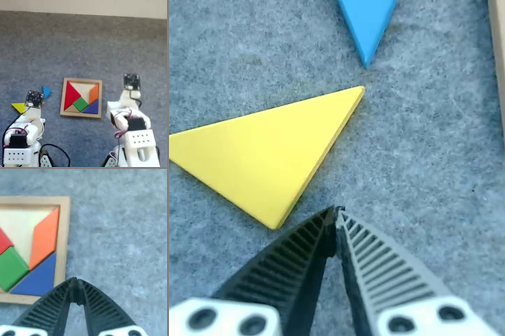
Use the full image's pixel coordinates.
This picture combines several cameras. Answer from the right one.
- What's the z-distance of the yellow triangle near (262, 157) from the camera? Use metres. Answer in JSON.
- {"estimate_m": 0.126}
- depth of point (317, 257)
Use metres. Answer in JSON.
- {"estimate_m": 0.104}
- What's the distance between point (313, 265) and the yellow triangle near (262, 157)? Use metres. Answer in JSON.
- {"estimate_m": 0.049}
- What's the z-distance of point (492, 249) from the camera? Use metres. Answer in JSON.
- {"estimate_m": 0.120}
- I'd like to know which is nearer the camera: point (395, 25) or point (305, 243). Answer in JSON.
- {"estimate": "point (305, 243)"}
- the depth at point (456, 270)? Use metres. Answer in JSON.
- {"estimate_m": 0.121}
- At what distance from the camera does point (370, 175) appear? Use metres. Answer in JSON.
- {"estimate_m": 0.128}
